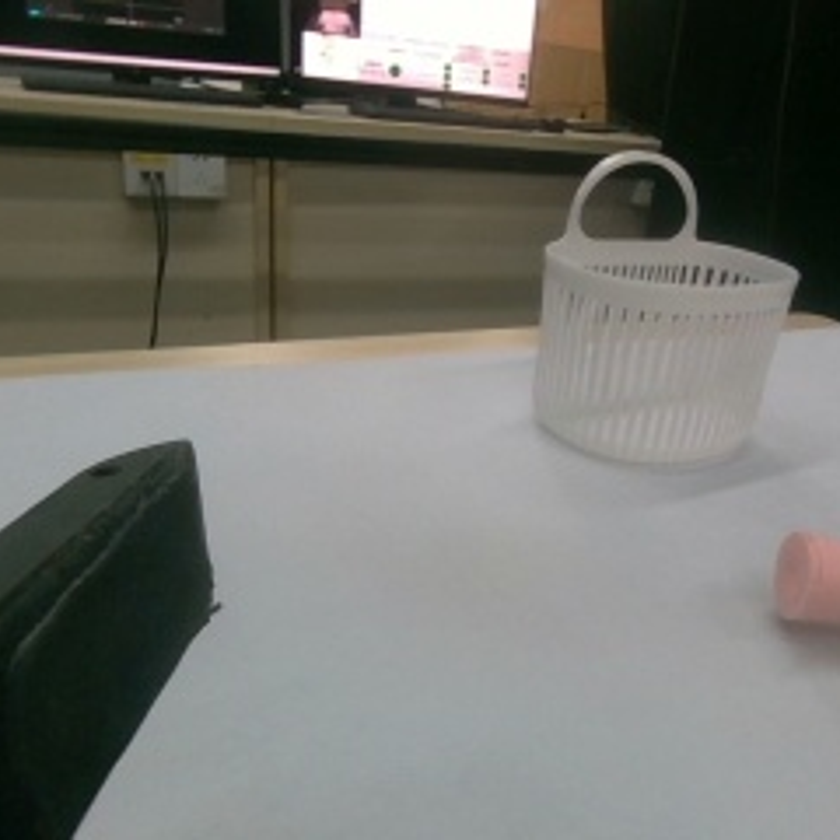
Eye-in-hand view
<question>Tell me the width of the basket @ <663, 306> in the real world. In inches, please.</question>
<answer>4.8 inches</answer>
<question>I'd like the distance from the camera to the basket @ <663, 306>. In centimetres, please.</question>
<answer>33.7 centimetres</answer>
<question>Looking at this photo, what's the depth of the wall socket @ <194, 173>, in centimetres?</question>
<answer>134.0 centimetres</answer>
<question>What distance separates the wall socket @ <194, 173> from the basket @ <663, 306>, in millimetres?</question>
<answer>1231 millimetres</answer>
